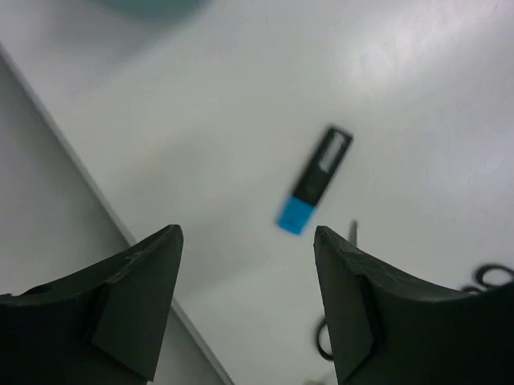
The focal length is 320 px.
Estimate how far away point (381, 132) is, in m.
0.276
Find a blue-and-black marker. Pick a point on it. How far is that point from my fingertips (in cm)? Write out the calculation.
Where the fingertips would meet: pixel (246, 231), depth ≈ 14.9 cm
Blue-and-black marker: pixel (311, 186), depth ≈ 28.9 cm
Forward = object depth - fingertip depth = 28.9 - 14.9 = 14.0 cm
Right of the fingertips ≈ 5.4 cm
Down from the fingertips ≈ -2.6 cm
Total distance = sqrt(forward^2 + right^2 + down^2) = sqrt(14.0^2 + 5.4^2 + (-2.6)^2) = 15.2 cm
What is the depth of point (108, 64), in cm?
28.2
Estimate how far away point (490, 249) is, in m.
0.296
